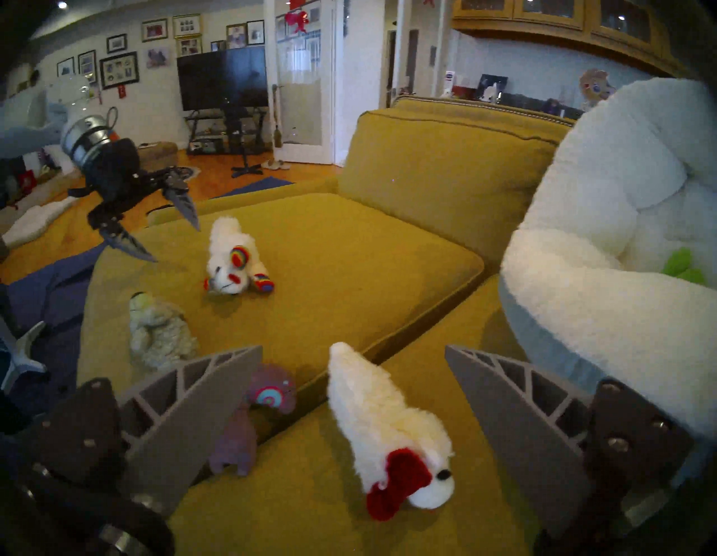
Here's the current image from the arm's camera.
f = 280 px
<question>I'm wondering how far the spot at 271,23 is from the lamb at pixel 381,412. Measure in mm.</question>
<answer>They're about 4064 mm apart.</answer>
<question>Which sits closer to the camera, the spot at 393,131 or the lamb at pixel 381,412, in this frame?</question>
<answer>The lamb at pixel 381,412 sits closer.</answer>
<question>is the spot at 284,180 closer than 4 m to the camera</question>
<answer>yes</answer>
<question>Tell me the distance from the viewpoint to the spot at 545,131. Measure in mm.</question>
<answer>It's 555 mm away.</answer>
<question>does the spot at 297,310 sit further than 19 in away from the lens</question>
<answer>no</answer>
